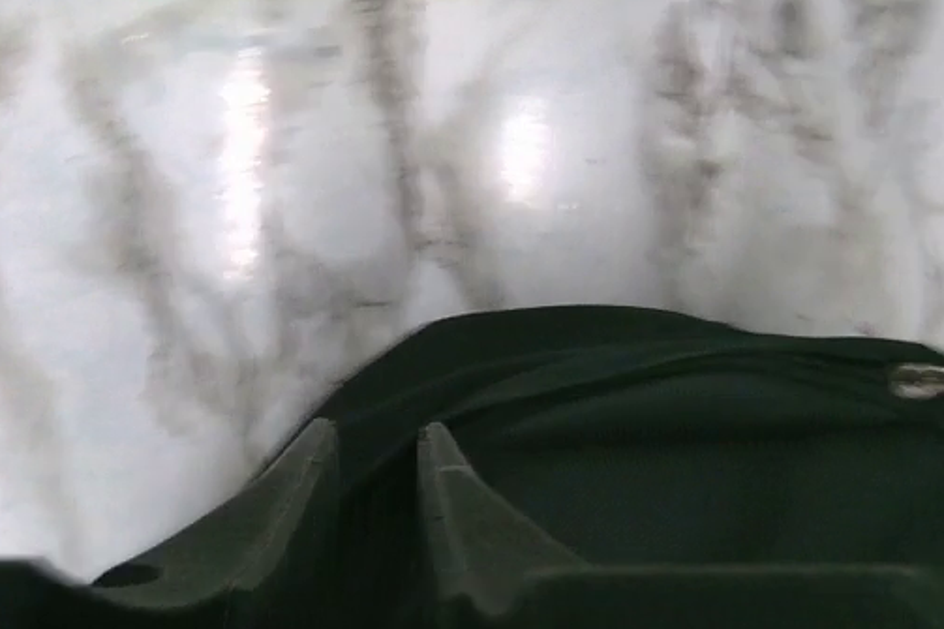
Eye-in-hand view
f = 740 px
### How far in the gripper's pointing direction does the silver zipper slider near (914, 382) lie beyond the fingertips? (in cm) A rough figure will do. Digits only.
10

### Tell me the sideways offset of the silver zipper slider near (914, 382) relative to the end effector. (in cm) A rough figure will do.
right by 21

